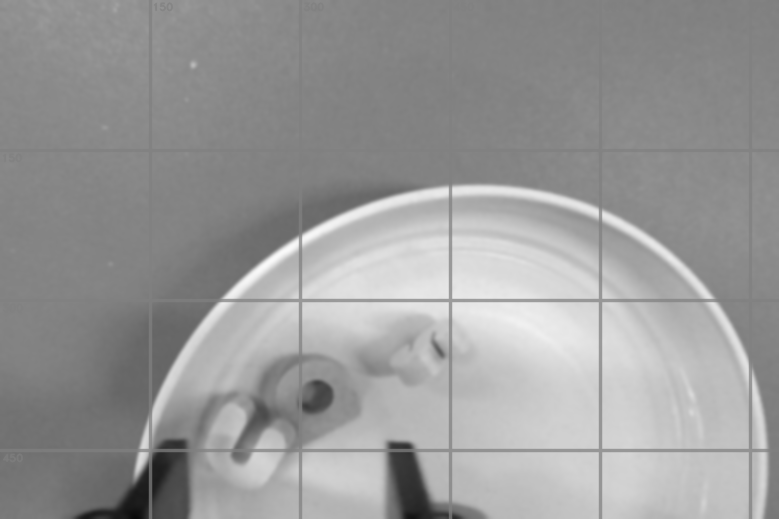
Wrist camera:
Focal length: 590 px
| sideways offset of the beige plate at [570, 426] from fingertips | 9.6 centimetres right. |
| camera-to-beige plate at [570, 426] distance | 20.6 centimetres. |
